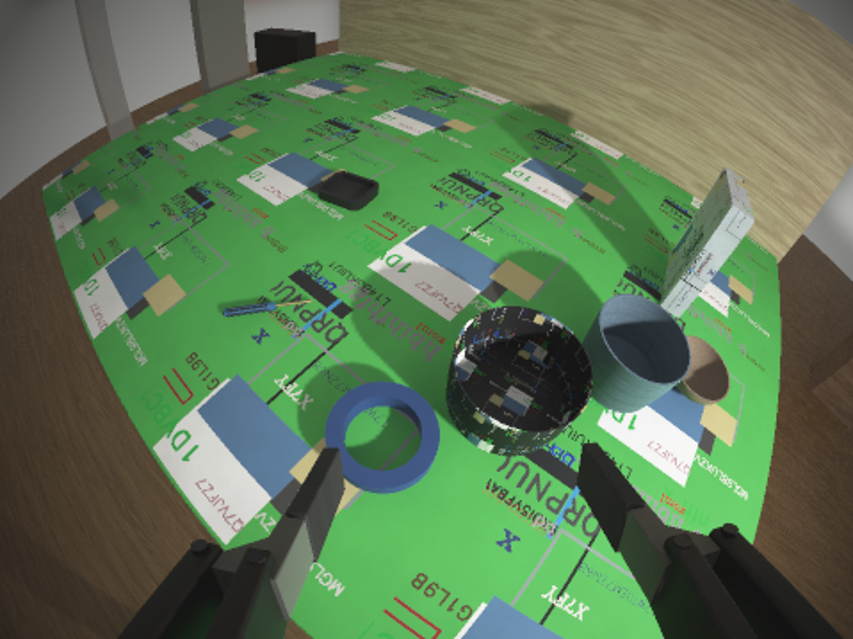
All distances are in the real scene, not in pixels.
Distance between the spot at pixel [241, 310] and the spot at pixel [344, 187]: 28.4 centimetres
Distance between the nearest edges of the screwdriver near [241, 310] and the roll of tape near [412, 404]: 14.0 centimetres
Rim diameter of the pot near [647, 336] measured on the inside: 12.0 centimetres
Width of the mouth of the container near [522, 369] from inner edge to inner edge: 13.7 centimetres
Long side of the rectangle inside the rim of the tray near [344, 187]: 7.3 centimetres
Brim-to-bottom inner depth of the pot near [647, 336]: 7.5 centimetres
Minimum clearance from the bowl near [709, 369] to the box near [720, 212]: 6.4 centimetres
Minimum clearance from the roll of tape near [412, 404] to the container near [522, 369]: 1.8 centimetres
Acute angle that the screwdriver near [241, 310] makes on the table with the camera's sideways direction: 12°
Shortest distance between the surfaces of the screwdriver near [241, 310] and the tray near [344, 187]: 19.2 centimetres
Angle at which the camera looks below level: 52°
